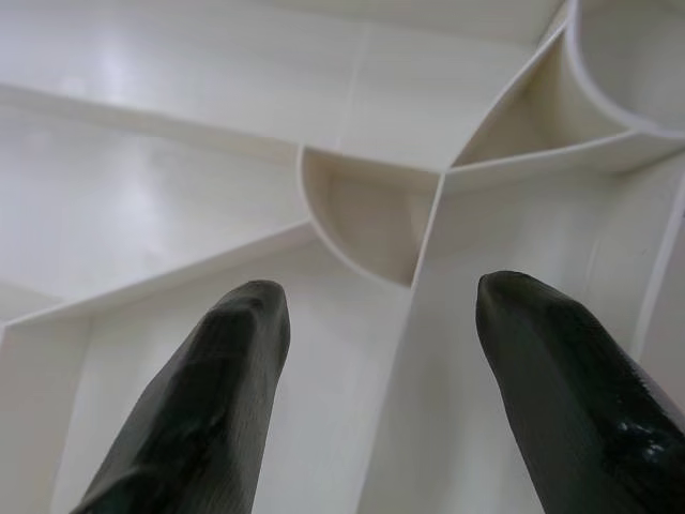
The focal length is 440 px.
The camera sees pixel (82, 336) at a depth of 15.0 centimeters.
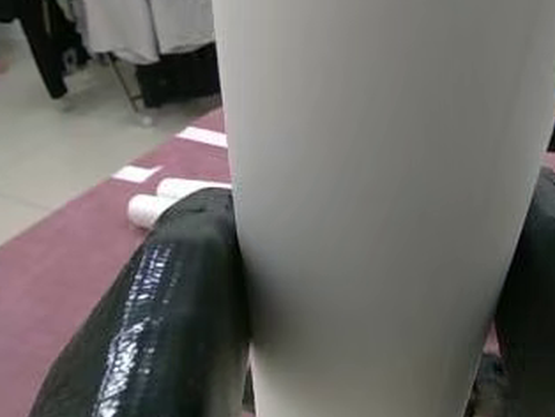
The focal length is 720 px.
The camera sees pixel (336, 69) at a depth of 6.2 centimeters.
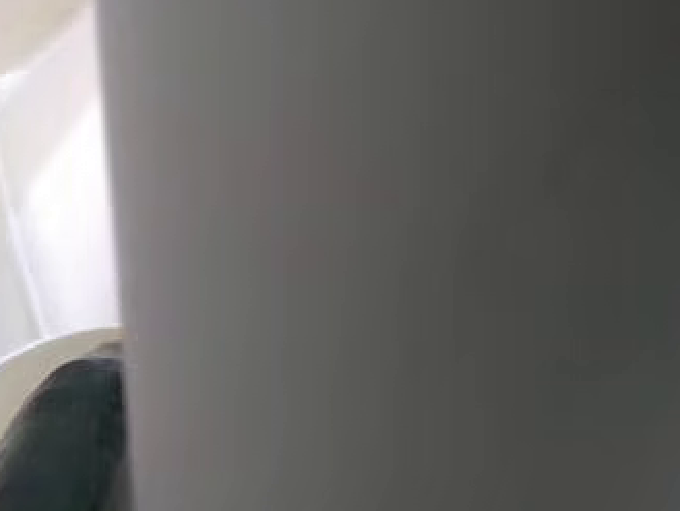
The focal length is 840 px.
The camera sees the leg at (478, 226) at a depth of 5.1 centimeters.
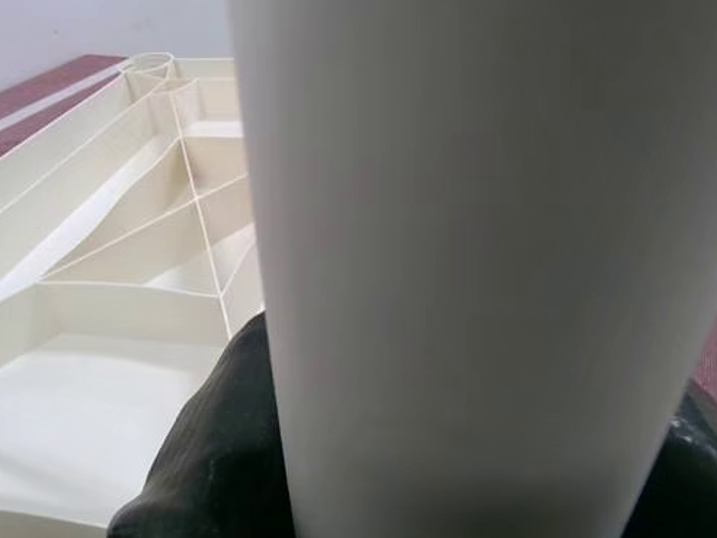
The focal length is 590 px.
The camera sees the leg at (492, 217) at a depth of 5.3 centimeters.
